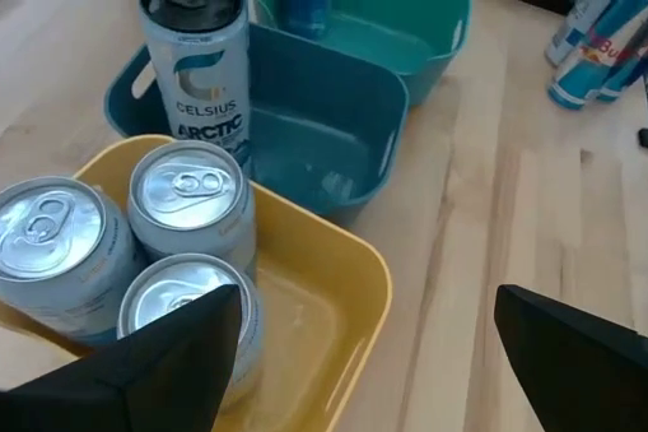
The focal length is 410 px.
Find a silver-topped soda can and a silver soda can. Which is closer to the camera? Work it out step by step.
Silver-topped soda can: pixel (52, 244), depth ~ 18.4 cm
Silver soda can: pixel (191, 199), depth ~ 20.6 cm
Compare the depths: 18.4 < 20.6
Closer to the camera: silver-topped soda can
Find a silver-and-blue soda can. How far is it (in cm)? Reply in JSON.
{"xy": [579, 27], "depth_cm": 46.3}
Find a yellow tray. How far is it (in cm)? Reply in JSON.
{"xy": [325, 279], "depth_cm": 30.1}
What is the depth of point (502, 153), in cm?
42.5
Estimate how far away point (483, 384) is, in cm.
30.8
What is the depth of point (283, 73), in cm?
36.3
